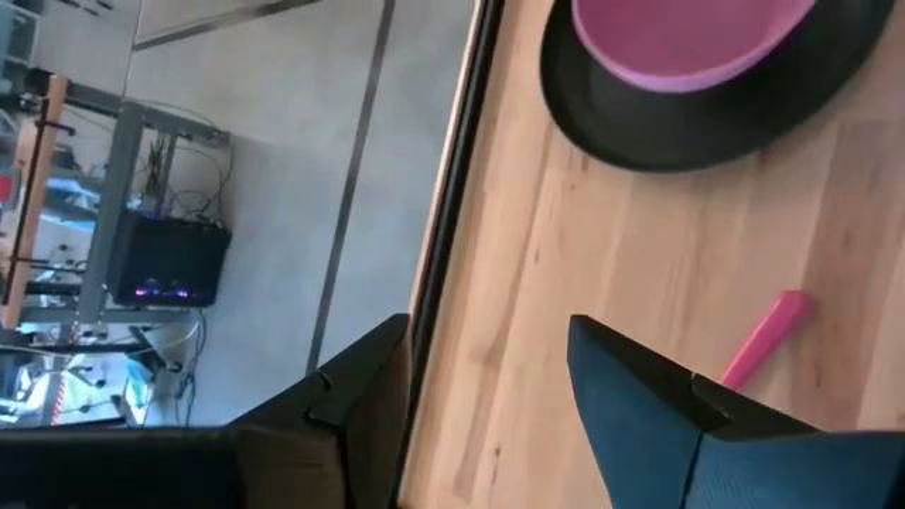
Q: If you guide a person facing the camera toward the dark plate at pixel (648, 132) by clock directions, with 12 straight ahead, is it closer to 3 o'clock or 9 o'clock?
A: 9 o'clock
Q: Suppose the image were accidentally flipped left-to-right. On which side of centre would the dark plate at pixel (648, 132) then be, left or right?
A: Left
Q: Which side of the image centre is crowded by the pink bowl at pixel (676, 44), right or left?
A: Right
